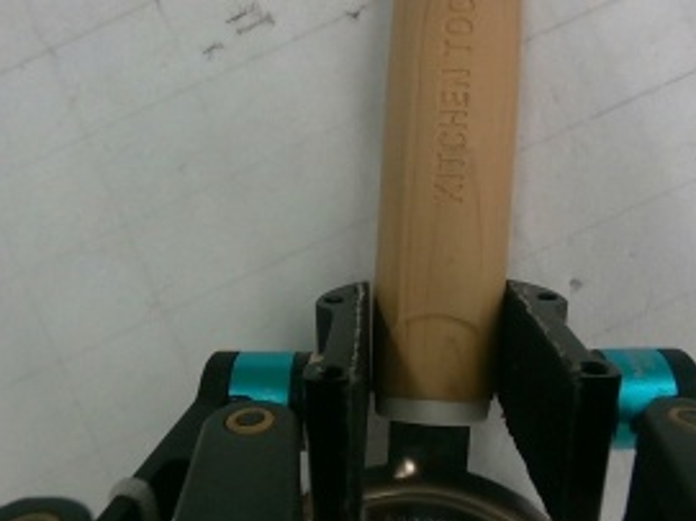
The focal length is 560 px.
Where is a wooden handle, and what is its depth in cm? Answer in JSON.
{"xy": [445, 193], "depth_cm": 8.4}
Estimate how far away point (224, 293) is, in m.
0.109
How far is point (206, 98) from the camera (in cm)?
11.0
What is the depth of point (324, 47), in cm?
11.0
